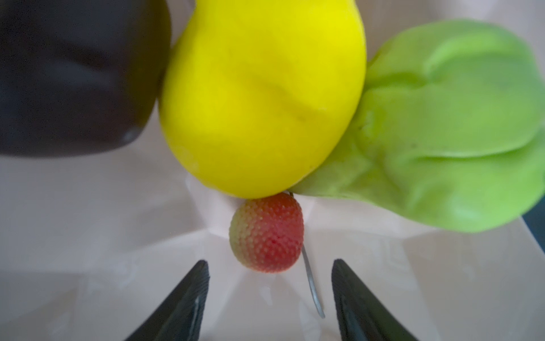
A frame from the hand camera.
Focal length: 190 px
Input: how far left right up down to get on the peach bowl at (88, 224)
Output: I'd say 8.0 cm left and 2.8 cm up.
Input: If the end effector should aim straight at the green pear, what in-plane move is needed?
Output: Move the gripper 4.5 cm right and 7.3 cm up.
Input: Identify the one nearer the gripper fingertips: the dark brown fruit or the strawberry.
Output: Nearer: the strawberry
Input: What horizontal-and-vertical displacement aligns the gripper with the lemon?
Output: Move 0.1 cm left and 8.0 cm up.
